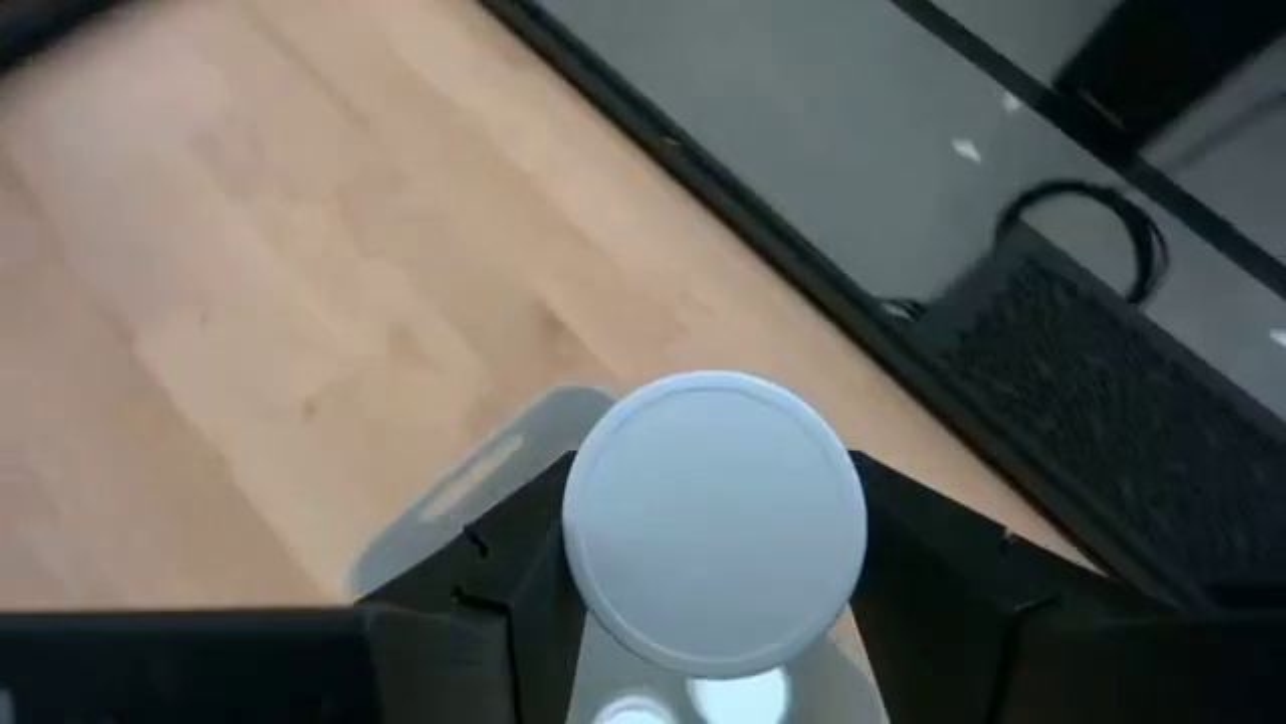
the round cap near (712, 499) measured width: 3.7 cm
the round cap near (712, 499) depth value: 7.9 cm
